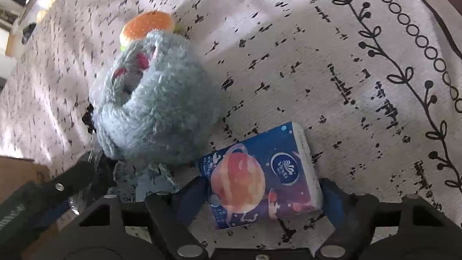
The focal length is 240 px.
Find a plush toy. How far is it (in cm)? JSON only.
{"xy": [154, 103], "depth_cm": 12.1}
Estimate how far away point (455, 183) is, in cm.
11.6
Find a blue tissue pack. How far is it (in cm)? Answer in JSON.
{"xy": [261, 176], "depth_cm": 11.8}
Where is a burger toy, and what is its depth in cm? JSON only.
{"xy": [147, 24], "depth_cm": 18.3}
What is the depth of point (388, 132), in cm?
13.4
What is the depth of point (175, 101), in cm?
12.9
